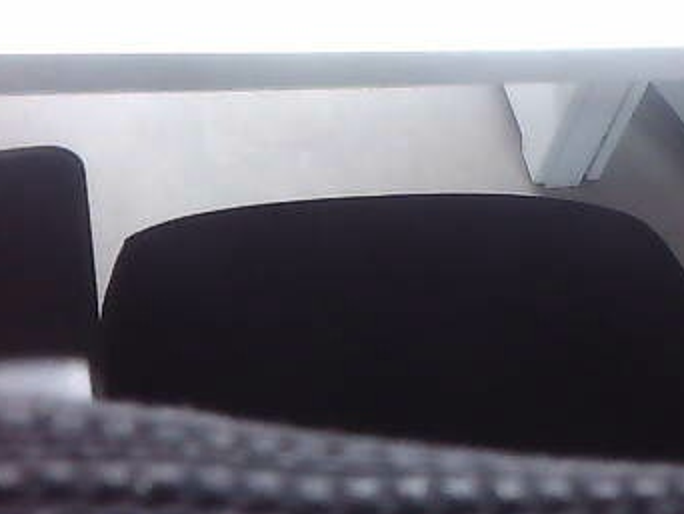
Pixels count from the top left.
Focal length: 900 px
- How far away does the spot at pixel <589, 45> sit from the point where this was shot (millimeters)? Answer in JSON.
- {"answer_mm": 461}
- which one is more distant the spot at pixel <201, 33> or the spot at pixel <415, 117>
Answer in JSON.
- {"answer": "spot at pixel <415, 117>"}
- The spot at pixel <613, 187> is further than the spot at pixel <379, 17> by how much (millimeters)? Answer in JSON.
- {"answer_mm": 1079}
